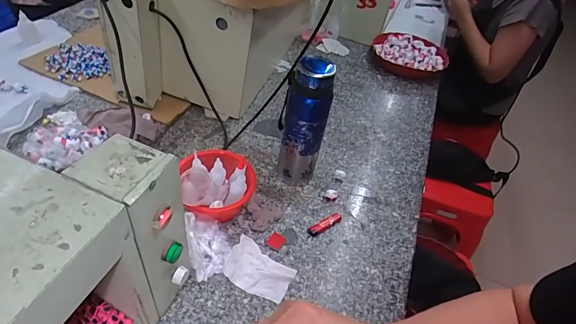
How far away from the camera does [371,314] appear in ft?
2.02

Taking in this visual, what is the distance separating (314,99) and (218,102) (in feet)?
1.14

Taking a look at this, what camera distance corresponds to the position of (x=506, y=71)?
1.20m

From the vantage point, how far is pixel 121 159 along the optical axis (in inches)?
15.83

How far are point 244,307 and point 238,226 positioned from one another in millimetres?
157

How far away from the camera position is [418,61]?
113.9 centimetres

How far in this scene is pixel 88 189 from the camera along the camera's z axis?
1.200ft

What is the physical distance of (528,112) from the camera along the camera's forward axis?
1.28 metres

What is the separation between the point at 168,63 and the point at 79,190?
563 millimetres

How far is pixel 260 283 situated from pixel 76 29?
3.280 ft

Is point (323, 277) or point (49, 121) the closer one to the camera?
point (323, 277)

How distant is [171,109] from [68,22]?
554 mm

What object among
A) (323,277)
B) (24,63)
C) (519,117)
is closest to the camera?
(323,277)

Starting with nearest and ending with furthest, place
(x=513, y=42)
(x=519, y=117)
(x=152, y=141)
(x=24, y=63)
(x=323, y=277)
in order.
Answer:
1. (x=323, y=277)
2. (x=152, y=141)
3. (x=24, y=63)
4. (x=513, y=42)
5. (x=519, y=117)

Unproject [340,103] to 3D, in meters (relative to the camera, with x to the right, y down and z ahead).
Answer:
(0.148, -0.164, 1.025)

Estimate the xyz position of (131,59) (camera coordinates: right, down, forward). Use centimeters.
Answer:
(-33.3, -21.8, 78.1)

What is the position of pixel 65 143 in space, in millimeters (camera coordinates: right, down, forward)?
(-457, -39, 755)

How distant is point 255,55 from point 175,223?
753 mm

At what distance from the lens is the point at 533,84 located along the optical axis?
1.26 metres

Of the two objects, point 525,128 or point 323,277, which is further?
point 525,128

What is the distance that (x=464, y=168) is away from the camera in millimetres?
1236

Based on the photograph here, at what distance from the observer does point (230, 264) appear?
25.29 inches

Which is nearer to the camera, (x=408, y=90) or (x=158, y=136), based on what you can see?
(x=158, y=136)
